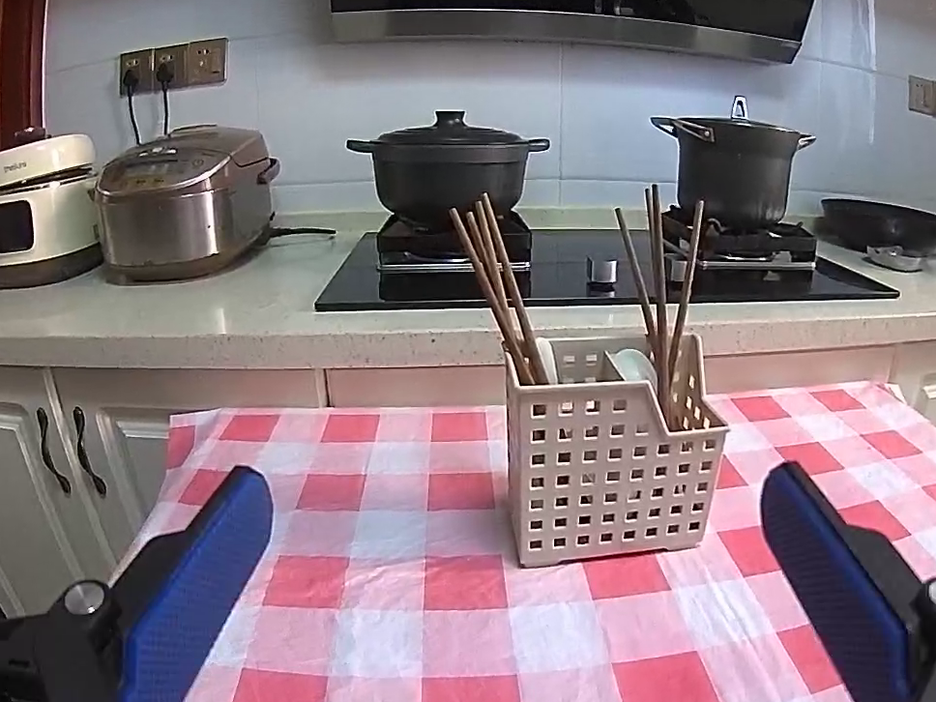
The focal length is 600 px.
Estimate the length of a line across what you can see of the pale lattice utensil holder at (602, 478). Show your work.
True size ≈ 15.8 cm
Edges: (614, 339), (621, 553)
Size in the image = sqrt((621 - 614)^2 + (553 - 339)^2) = 214 px
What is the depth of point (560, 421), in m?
0.362
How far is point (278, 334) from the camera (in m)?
0.585
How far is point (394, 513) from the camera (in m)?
0.457
